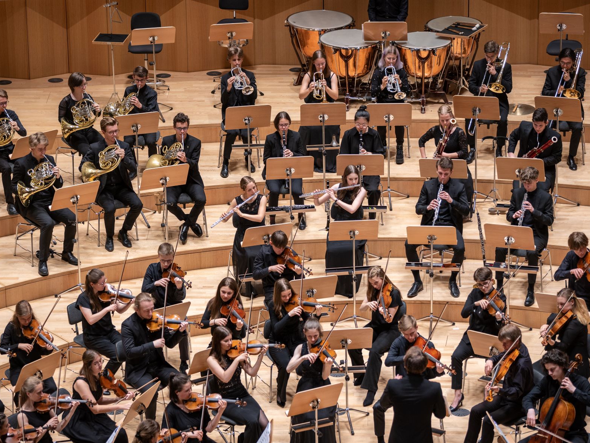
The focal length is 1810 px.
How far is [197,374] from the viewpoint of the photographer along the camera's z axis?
15.0 meters

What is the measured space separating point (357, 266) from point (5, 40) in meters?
8.65

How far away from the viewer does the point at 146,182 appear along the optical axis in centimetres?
1562

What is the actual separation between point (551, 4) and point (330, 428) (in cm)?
1142

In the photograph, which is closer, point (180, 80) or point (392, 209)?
point (392, 209)

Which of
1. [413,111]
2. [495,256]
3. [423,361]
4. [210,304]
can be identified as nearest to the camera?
[423,361]

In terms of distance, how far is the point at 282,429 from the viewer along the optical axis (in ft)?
43.9

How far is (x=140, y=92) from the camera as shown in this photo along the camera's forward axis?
18825mm

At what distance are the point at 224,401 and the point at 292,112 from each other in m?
8.72

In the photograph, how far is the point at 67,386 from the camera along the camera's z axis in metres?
14.2

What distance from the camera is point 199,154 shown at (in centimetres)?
1753

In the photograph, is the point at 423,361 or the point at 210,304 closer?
the point at 423,361

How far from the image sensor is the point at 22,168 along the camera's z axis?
15800 mm

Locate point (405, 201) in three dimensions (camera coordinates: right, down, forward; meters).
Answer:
(1.13, -0.21, 18.52)

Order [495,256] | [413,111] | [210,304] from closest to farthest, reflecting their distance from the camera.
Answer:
[210,304], [495,256], [413,111]

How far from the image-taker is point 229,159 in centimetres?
1953

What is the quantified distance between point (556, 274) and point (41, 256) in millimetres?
4551

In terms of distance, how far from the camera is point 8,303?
1554 centimetres

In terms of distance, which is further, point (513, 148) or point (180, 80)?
point (180, 80)

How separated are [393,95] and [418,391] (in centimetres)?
796

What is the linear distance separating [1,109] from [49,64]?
252 inches

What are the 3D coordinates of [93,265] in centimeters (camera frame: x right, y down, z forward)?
(-179, 39, 1607)

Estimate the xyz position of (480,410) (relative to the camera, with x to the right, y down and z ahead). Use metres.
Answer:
(1.29, 1.31, 12.60)
